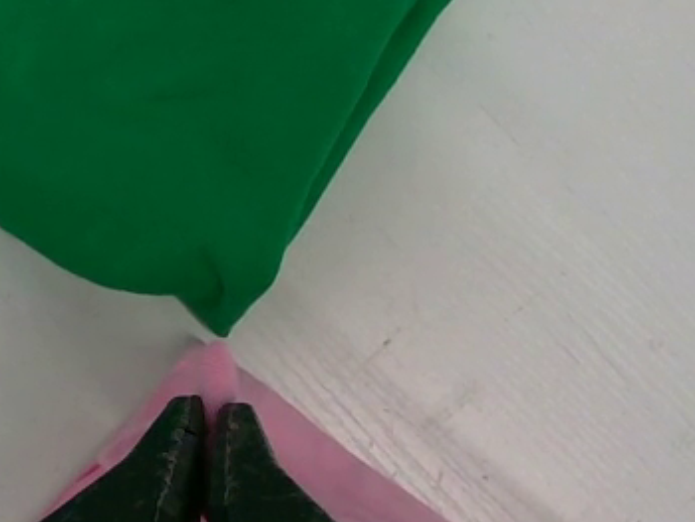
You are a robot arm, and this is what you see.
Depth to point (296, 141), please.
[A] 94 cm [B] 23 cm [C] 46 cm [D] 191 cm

B

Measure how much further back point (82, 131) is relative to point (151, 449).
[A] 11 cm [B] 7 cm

A

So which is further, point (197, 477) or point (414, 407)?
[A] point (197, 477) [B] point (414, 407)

B

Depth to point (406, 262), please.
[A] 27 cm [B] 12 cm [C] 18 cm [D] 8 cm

A

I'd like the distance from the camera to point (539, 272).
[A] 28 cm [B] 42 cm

A

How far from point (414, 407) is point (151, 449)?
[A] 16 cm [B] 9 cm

A

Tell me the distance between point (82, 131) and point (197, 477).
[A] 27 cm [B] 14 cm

B

